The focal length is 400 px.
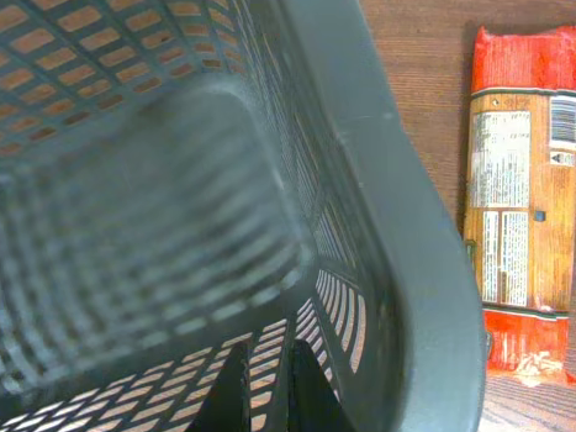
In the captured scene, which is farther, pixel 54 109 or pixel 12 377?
pixel 12 377

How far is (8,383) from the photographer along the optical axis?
36.9cm

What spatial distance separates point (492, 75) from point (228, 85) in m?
0.229

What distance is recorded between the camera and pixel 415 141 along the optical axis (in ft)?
1.227

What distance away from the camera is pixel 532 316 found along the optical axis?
0.311 metres

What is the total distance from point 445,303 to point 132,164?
341 millimetres

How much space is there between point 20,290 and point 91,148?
153 mm

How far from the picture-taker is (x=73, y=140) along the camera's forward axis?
37.4 cm

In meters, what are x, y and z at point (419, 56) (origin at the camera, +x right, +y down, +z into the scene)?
(0.124, -0.151, 0.380)

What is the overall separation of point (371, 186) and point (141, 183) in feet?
1.042

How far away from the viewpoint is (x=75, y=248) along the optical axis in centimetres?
37.2

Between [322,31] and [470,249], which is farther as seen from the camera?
[470,249]

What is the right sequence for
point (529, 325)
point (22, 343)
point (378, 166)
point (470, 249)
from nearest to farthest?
point (378, 166), point (529, 325), point (470, 249), point (22, 343)

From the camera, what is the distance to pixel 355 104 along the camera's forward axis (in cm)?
9.7

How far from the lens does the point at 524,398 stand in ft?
1.138

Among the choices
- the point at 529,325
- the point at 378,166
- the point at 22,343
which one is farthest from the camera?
the point at 22,343

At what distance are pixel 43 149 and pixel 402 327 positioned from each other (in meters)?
0.395

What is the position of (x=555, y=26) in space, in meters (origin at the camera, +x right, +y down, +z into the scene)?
(0.244, -0.173, 0.368)

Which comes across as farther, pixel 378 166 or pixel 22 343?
pixel 22 343

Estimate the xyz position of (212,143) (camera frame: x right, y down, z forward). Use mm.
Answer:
(-69, -66, 364)

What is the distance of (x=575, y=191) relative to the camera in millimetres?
330

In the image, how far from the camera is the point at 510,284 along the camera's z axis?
321mm

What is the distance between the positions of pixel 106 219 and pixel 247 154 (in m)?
0.146
